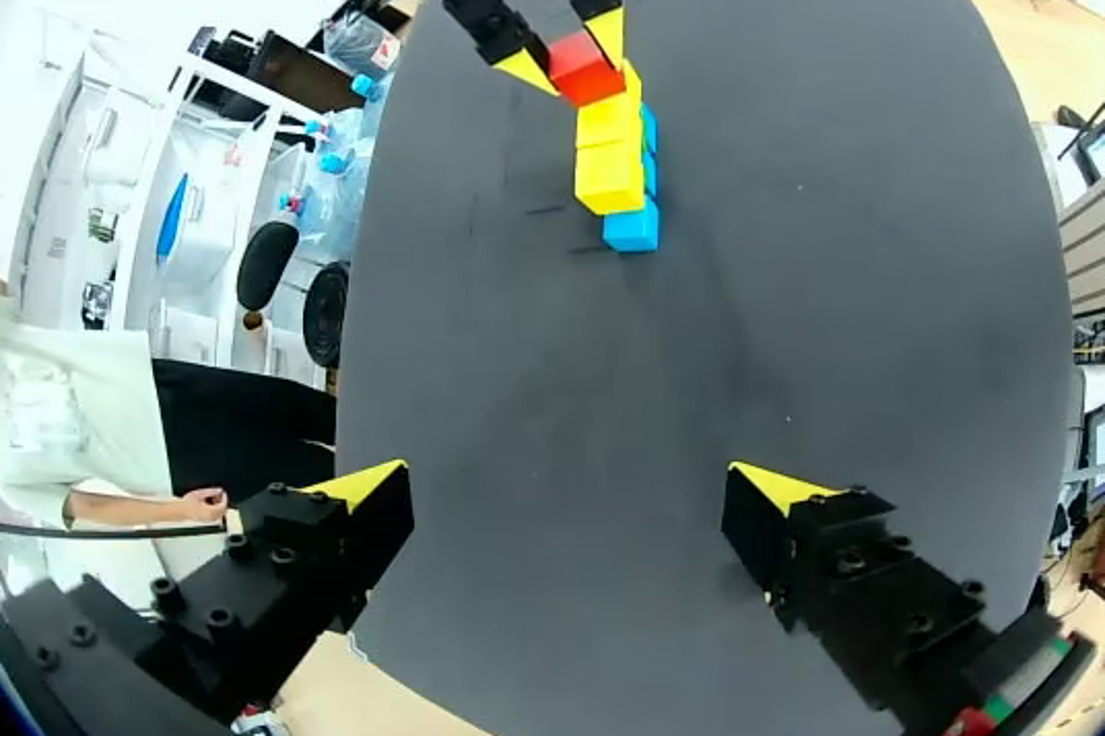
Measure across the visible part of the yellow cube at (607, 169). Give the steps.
Real span: about 4.1 cm
Edge pixels: (606, 142), (611, 214)
Span in pixels = sqrt((611 - 606)^2 + (214 - 142)^2) = 72 px
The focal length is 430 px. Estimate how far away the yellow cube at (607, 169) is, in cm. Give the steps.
Depth = focal length * real span / span in pixels = 430 * 4.1 / 72 = 24.5 cm
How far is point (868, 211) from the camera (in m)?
0.231
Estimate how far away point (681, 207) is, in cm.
29.4
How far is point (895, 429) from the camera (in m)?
0.205
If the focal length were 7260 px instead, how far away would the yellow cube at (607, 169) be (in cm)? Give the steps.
Depth = focal length * real span / span in pixels = 7260 * 4.1 / 72 = 413.4 cm
